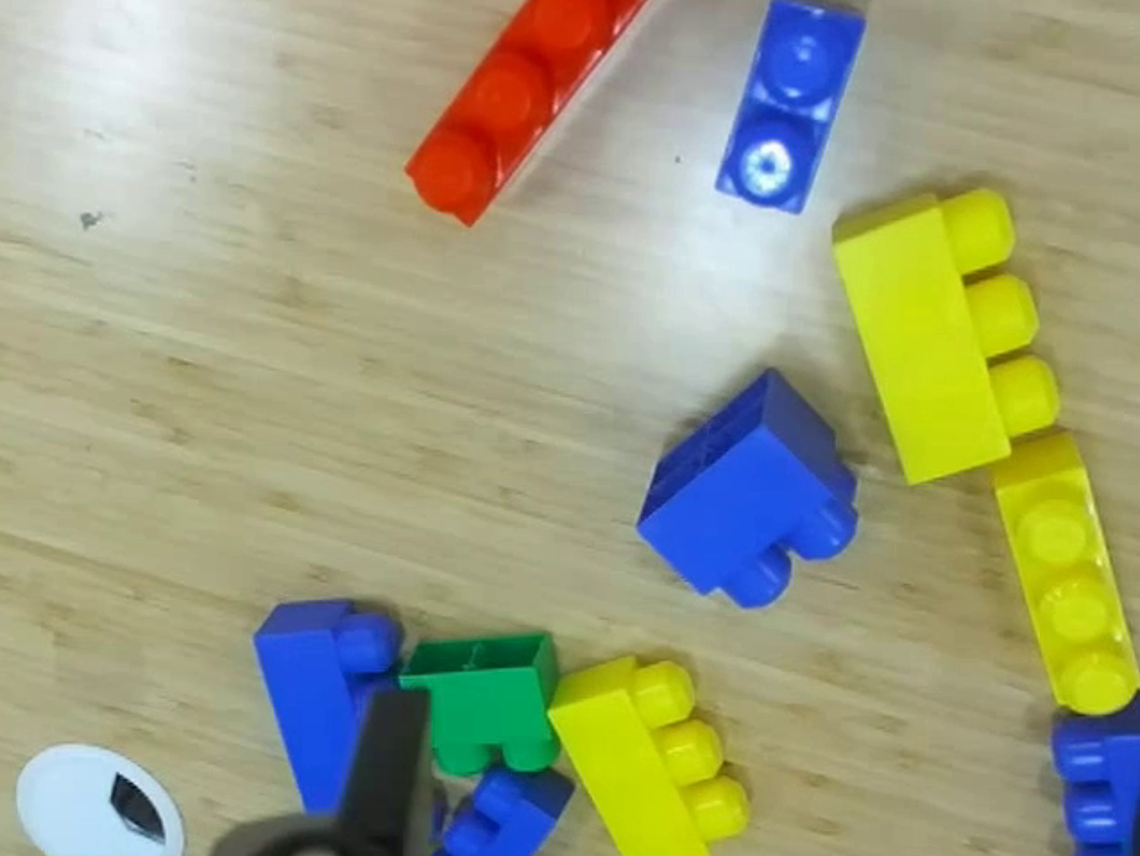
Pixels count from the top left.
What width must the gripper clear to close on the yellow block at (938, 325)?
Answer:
0.058m
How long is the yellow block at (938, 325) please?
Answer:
0.098m
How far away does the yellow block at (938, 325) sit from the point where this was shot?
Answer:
0.460m
